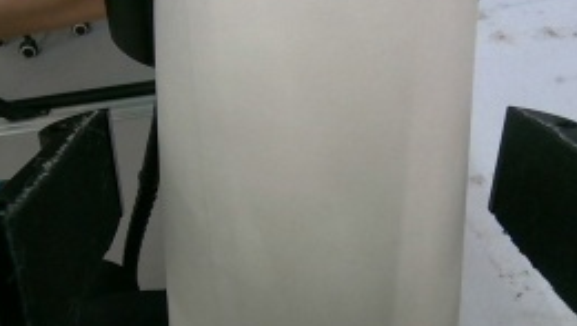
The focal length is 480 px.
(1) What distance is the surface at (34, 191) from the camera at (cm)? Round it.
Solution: 7 cm
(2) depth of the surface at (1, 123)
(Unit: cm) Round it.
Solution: 154 cm
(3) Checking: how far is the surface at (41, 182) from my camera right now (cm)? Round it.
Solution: 7 cm
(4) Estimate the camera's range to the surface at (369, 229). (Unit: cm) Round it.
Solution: 7 cm
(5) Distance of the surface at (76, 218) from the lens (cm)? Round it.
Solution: 8 cm
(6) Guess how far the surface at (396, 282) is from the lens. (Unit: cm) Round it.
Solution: 7 cm
